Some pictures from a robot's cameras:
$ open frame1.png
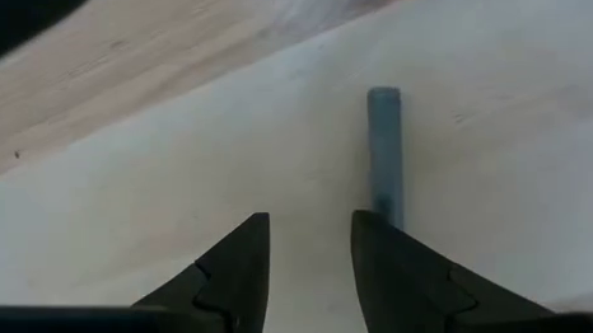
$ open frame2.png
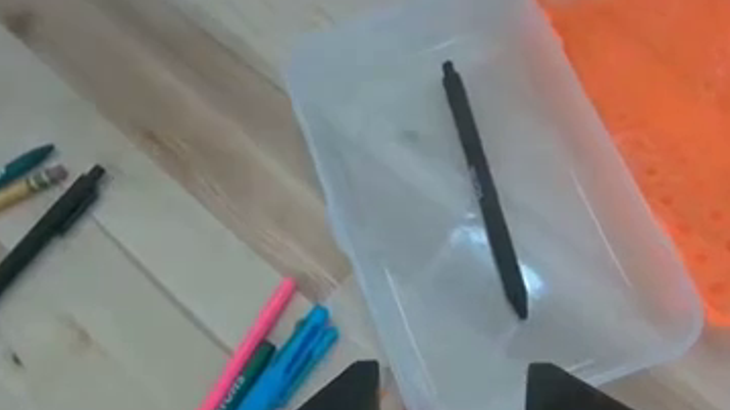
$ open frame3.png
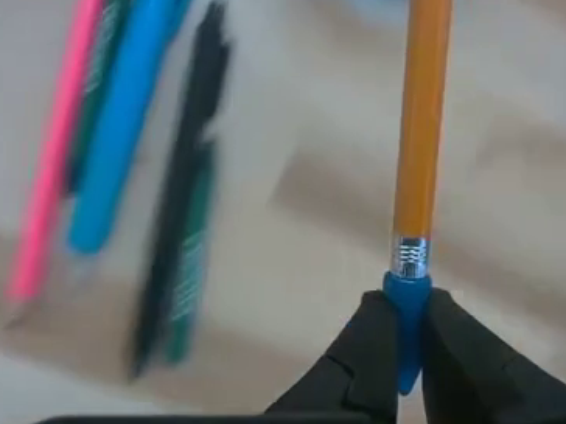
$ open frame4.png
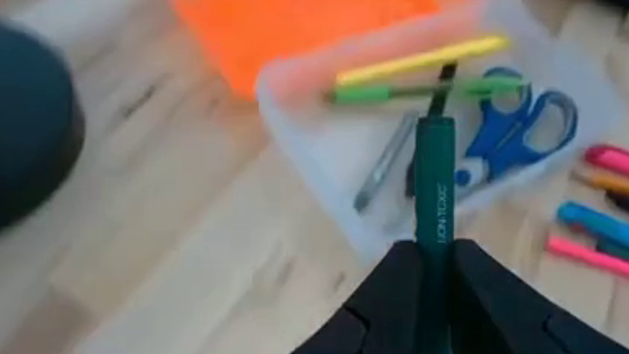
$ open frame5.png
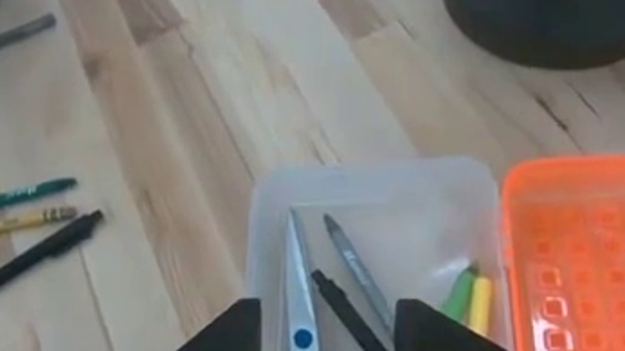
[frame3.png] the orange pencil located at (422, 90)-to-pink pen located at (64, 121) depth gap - 10.0 cm
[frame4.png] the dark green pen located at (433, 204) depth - 9.8 cm
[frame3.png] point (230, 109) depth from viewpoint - 20.1 cm
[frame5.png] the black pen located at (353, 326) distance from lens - 31.4 cm
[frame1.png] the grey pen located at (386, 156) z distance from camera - 11.1 cm
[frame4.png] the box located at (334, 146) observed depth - 32.5 cm
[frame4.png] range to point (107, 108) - 33.2 cm
